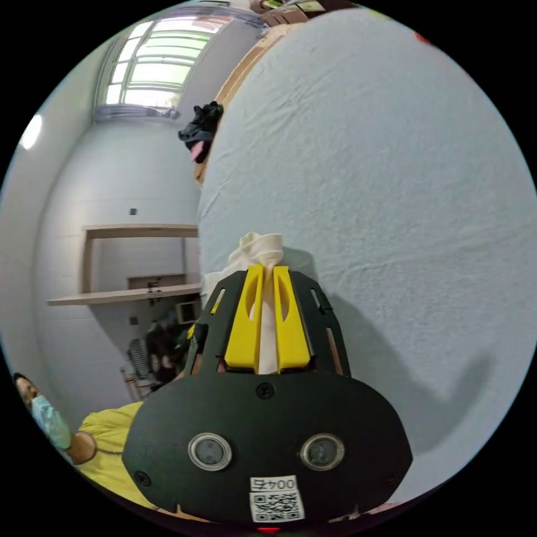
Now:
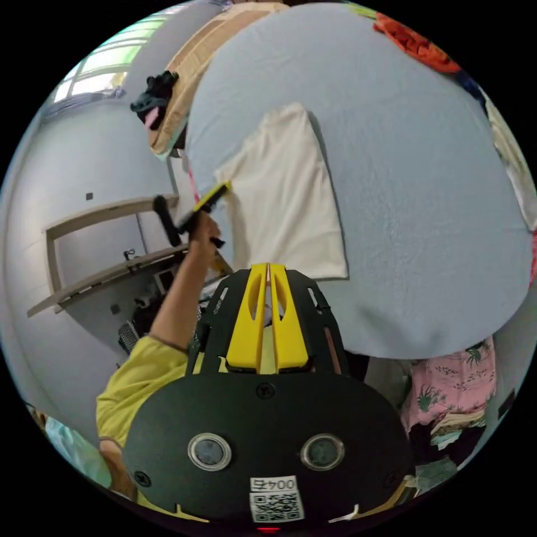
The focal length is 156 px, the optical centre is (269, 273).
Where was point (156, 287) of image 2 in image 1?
[175, 315]
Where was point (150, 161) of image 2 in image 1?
[194, 192]
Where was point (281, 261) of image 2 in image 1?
hidden
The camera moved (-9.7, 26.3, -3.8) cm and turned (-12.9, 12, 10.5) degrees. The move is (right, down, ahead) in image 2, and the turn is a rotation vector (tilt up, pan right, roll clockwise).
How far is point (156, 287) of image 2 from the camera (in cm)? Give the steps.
Same point in image 1: (175, 315)
Lens distortion: too large to triangulate
Estimated depth ≈ 183.2 cm
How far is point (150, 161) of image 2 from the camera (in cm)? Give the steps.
Same point in image 1: (194, 192)
Lens distortion: too large to triangulate
Estimated depth ≈ 187.8 cm
